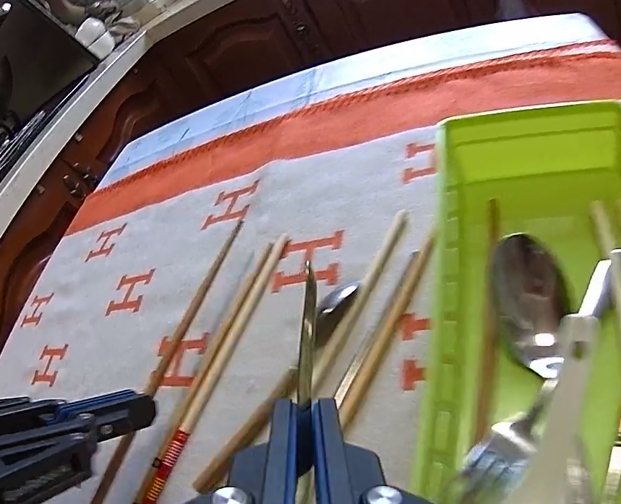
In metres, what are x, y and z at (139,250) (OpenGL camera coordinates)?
(-0.162, 0.003, -0.401)

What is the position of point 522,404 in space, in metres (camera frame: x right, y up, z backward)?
(0.093, -0.065, -0.169)

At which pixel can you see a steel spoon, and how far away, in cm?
[529, 297], 18.0 cm

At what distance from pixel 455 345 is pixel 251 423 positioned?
0.374 ft

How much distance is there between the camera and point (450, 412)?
0.16m

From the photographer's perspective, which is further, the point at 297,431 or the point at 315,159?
the point at 315,159

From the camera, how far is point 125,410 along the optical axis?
7.92 inches

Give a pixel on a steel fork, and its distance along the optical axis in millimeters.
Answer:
[497, 460], 152 millimeters

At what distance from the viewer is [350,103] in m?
0.41

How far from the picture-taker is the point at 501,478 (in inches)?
5.76

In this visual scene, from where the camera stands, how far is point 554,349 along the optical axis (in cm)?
16.7

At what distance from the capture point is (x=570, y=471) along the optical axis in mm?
128

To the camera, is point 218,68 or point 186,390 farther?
point 218,68

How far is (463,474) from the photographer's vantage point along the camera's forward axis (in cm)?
15.4

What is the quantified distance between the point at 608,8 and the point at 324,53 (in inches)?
24.60

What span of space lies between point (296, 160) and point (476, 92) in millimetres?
165

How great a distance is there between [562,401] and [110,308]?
352mm

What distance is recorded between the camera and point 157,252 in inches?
15.14

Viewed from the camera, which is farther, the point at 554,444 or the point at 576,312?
the point at 576,312
